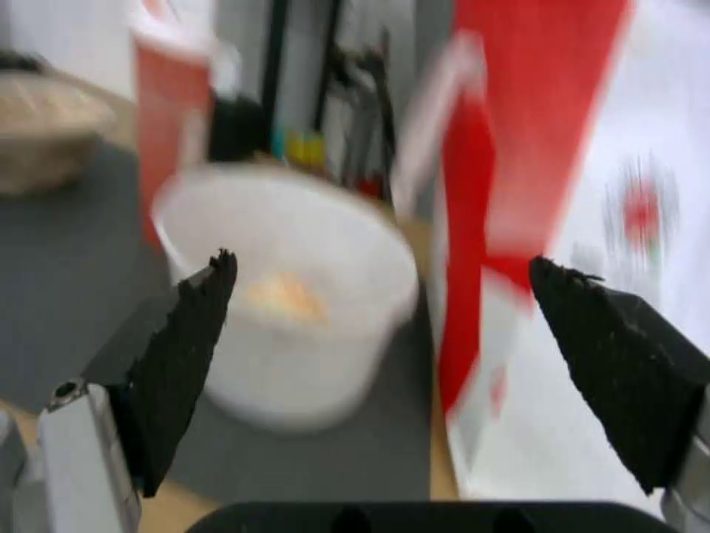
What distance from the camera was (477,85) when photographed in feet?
0.786

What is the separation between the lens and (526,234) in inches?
8.71

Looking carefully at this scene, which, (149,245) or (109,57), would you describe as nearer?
(149,245)

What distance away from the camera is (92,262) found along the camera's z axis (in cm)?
36.8

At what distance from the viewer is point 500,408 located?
0.249 m

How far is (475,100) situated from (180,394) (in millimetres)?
223

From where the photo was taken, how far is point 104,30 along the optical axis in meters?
0.800

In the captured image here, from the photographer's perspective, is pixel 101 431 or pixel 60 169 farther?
pixel 60 169

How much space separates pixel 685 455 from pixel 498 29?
204 millimetres

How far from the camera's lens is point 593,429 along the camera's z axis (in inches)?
9.35

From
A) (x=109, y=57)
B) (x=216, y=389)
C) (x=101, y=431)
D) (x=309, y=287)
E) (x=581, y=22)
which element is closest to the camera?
(x=101, y=431)

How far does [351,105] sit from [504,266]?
1624mm

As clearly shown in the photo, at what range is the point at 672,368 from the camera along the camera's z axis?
74 mm

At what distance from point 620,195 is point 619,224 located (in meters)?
0.013

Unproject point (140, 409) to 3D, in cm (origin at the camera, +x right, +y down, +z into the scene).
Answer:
(-4.6, 2.3, 7.6)

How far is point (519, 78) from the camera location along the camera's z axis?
0.212m

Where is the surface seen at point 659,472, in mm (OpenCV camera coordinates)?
(67, 34, 78)

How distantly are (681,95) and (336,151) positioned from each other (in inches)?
65.90

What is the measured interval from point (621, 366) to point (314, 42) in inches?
53.19

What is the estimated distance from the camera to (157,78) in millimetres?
342

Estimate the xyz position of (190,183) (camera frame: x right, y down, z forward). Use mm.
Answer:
(-163, -60, 353)

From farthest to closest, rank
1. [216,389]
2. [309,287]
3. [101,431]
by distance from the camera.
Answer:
1. [309,287]
2. [216,389]
3. [101,431]

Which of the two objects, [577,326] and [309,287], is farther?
[309,287]
